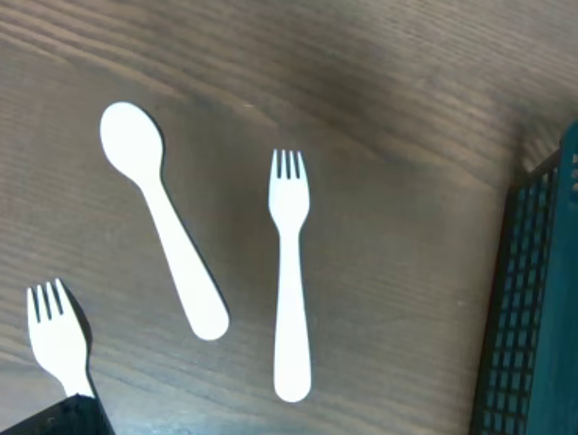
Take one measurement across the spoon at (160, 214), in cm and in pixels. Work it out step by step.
True size ~ 16.1 cm
Edge pixels: (116, 102), (210, 339)
Size in pixels = sqrt((210 - 116)**2 + (339 - 102)**2) = 255 px
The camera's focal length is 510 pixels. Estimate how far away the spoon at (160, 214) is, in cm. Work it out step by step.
Distance from the camera = focal length * true size / size in pixels = 510 * 16.1 / 255 = 32.2 cm
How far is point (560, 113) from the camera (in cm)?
38.6
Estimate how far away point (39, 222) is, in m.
0.30
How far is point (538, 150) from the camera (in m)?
0.38
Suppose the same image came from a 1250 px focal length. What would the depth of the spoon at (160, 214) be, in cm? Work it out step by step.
Distance from the camera = focal length * true size / size in pixels = 1250 * 16.1 / 255 = 78.9 cm
